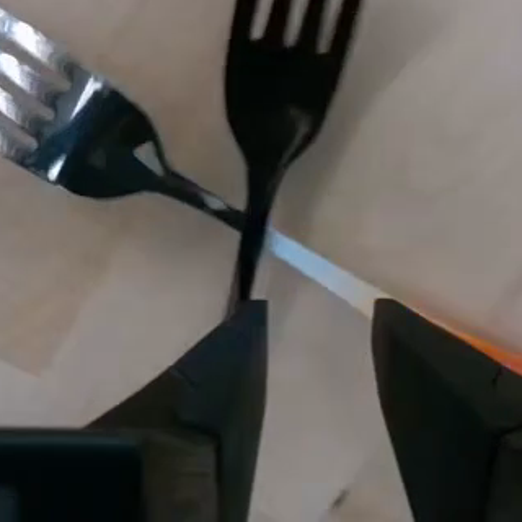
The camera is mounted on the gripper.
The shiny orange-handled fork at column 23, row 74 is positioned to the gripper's left.
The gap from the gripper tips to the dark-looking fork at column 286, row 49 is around 56 mm.
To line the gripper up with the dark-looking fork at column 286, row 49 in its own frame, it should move 9 mm left and 54 mm up.
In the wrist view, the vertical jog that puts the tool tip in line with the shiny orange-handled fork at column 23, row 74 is 50 mm up.
